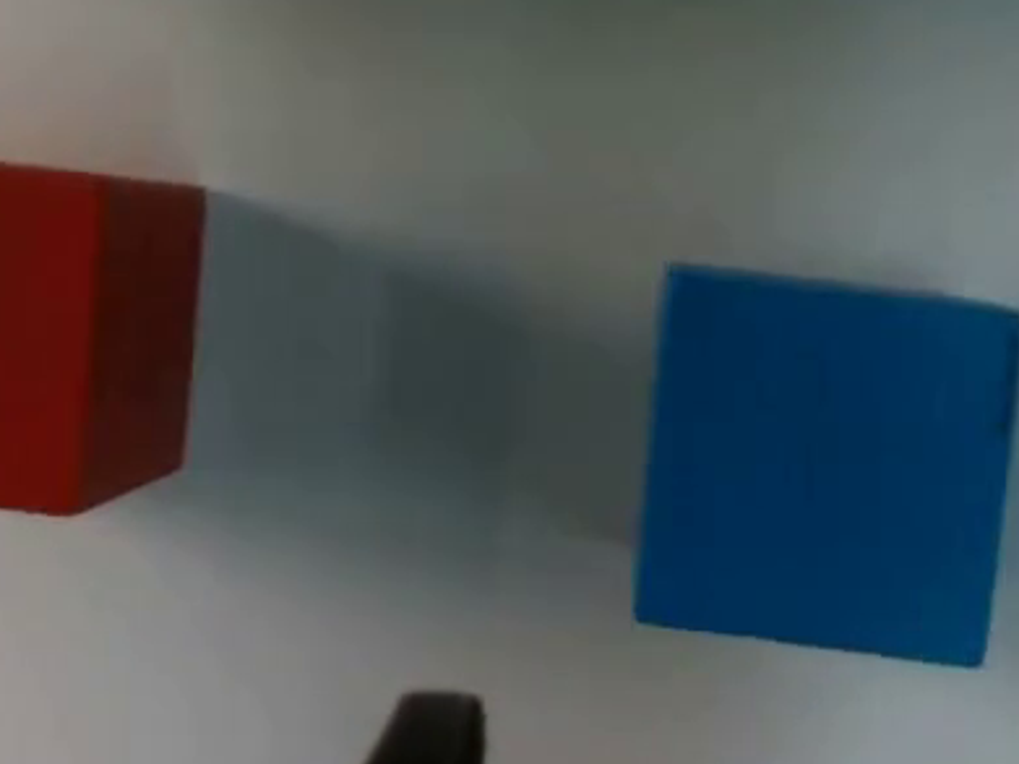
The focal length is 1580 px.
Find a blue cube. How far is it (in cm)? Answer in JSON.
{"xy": [835, 423], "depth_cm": 21.8}
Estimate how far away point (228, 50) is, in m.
0.271
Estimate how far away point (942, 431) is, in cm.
21.7
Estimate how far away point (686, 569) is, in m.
0.222
